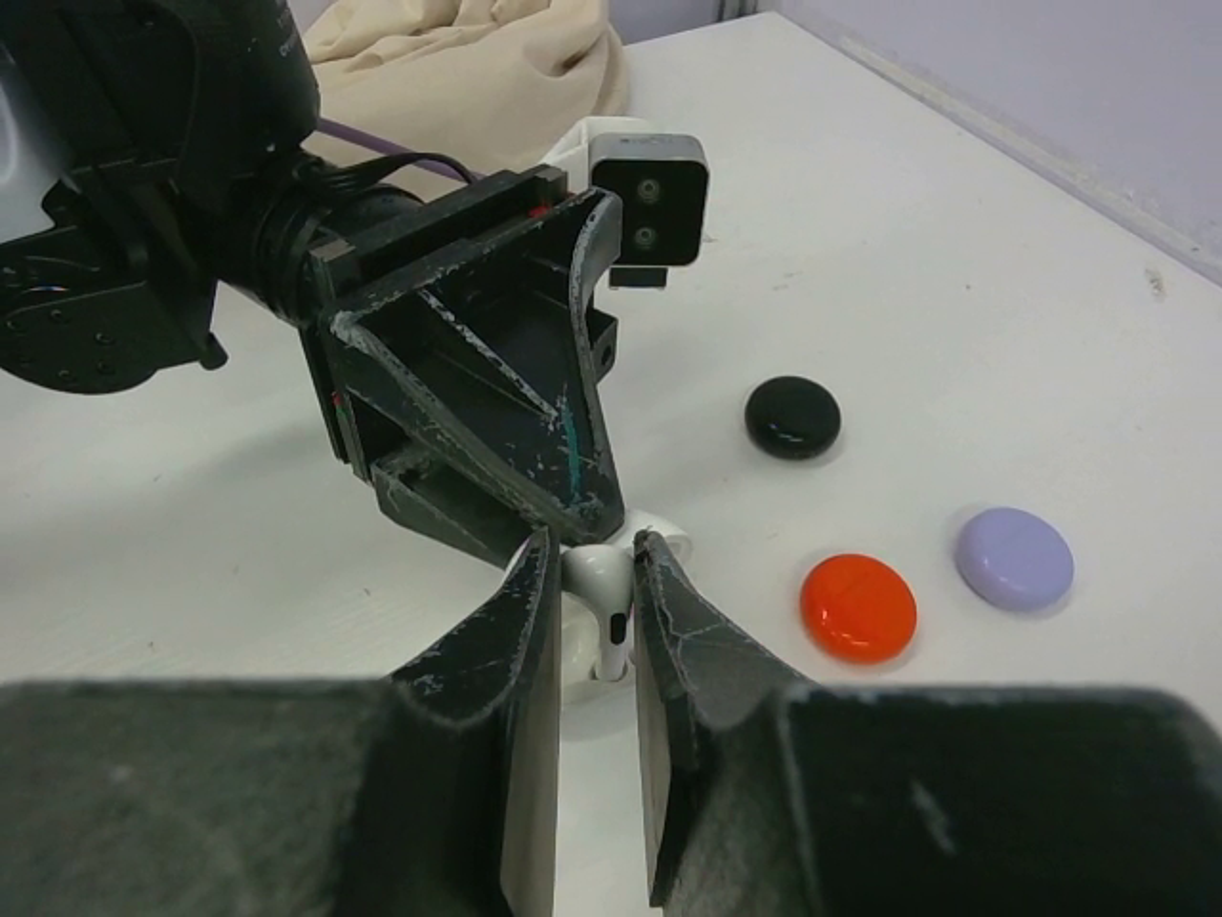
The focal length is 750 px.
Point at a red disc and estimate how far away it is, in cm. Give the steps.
Position in the image: (860, 606)
Opposite edges: (802, 609), (915, 609)
Apparent size = 915 - 802 = 113 px
Actual size ~ 4.7 cm
Depth = focal length * actual size / apparent size = 750 * 4.7 / 113 = 31.2 cm
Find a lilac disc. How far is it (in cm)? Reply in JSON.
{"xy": [1012, 554], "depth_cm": 33.1}
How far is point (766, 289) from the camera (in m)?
0.462
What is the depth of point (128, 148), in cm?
20.9
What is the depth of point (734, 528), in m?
0.356
